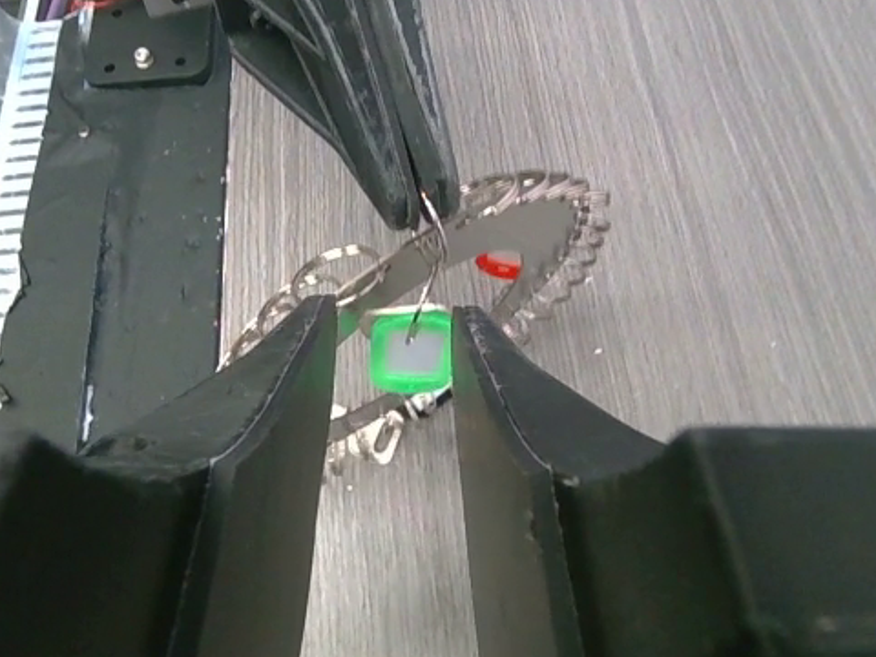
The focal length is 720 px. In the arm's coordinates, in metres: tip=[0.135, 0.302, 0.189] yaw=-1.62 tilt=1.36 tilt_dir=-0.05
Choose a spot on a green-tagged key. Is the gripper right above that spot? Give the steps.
Green-tagged key: pixel (393, 371)
Going straight down, the gripper lands at: (409, 466)
Error right in the image ≈ 0.000 m
Error up in the image ≈ 0.000 m
Image right, in the arm's axes = (cos(yaw), sin(yaw)) = (cos(-1.62), sin(-1.62)) = (-0.049, -0.999)
Image up, in the arm's axes = (-sin(yaw), cos(yaw)) = (0.999, -0.049)
Move = error right × image right + error up × image up = 0.000 × (-0.049, -0.999) + 0.000 × (0.999, -0.049) = (0.000, 0.000) m
Target = tip + move = (0.135, 0.302) + (0.000, 0.000) = (0.135, 0.302) m
Distance to move = √(0.000² + 0.000²) = 0.000 m
Lined up (within 0.02 m)? 0.000 < 0.02, so yes
